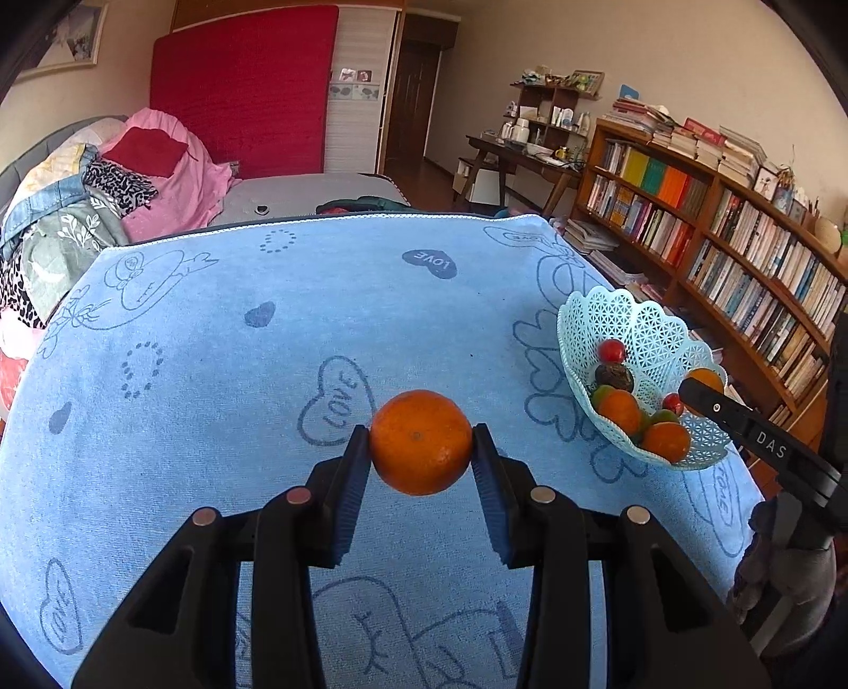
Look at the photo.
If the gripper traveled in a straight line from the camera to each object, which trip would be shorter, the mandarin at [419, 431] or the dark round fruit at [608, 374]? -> The mandarin.
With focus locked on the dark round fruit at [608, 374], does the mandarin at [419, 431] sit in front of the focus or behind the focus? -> In front of the focus.
